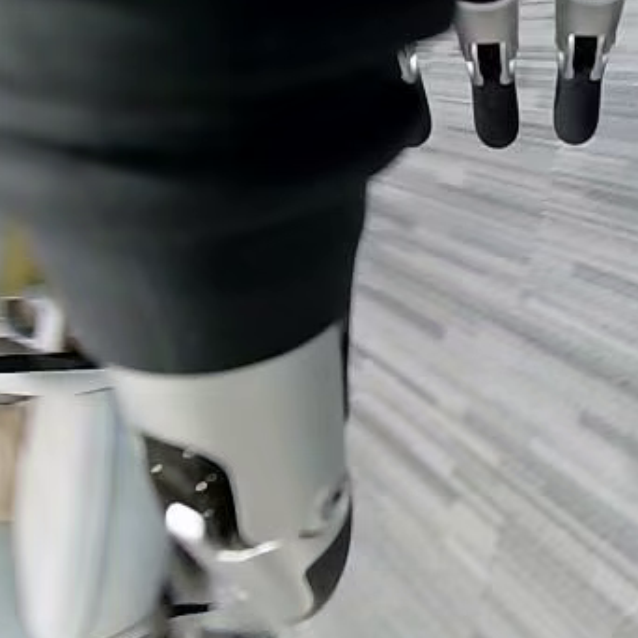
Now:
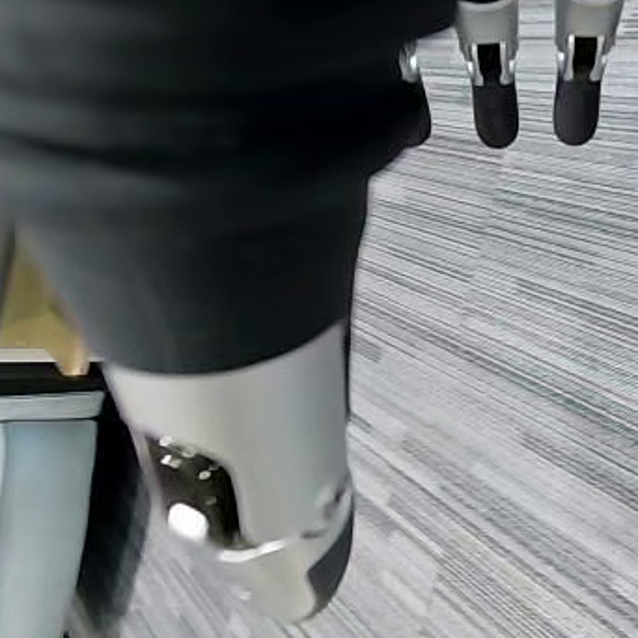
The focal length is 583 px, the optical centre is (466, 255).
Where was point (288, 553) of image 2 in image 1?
on the gripper
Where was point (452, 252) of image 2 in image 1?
[510, 235]
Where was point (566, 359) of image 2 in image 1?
[622, 341]
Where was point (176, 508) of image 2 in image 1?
on the gripper
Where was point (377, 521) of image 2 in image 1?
[441, 490]
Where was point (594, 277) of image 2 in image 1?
out of view
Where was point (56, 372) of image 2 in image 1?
hidden
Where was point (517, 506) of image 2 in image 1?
[573, 482]
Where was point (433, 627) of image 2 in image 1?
[494, 591]
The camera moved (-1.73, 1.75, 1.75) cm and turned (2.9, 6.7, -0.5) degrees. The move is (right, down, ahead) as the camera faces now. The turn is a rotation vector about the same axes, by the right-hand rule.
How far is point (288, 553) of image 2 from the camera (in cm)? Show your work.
In image 1: it moves with the camera, so can't triangulate
Depth by eye: about 8.1 cm
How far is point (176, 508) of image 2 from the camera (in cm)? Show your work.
In image 1: it moves with the camera, so can't triangulate
Depth by eye: about 7.4 cm
